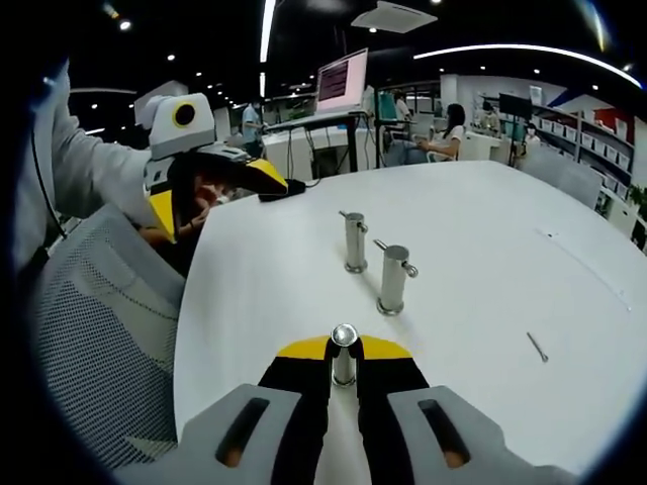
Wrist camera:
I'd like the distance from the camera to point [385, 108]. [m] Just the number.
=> 1.50
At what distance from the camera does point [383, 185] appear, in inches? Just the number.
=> 19
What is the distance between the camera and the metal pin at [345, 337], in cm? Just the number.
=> 10
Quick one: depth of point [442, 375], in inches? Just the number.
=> 5
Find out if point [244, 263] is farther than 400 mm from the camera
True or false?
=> False.
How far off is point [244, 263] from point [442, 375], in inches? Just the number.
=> 10
